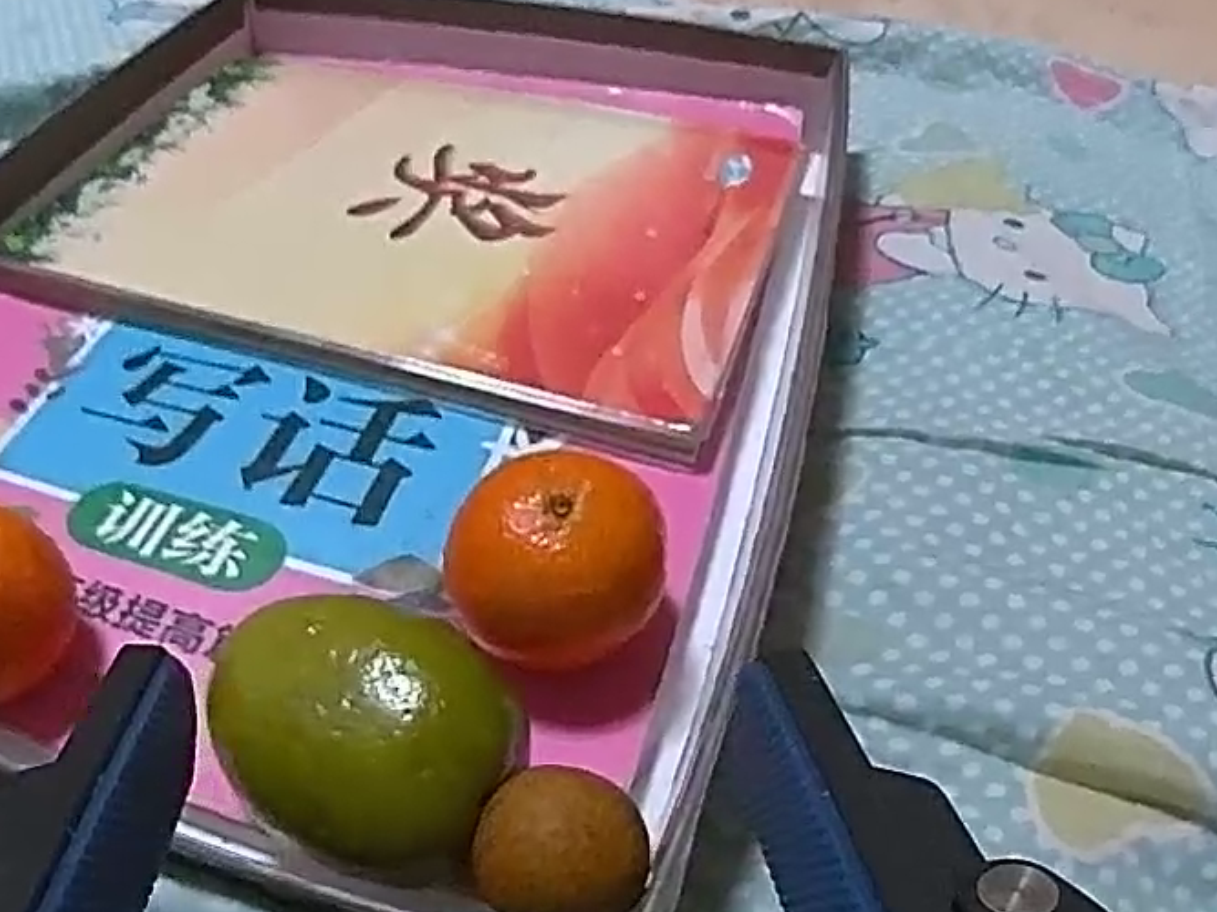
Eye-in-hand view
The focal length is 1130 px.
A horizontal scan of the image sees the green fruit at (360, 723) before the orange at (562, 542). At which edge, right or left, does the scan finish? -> right
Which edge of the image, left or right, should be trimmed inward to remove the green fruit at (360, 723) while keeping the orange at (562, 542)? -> left
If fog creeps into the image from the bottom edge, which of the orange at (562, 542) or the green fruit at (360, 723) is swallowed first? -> the green fruit
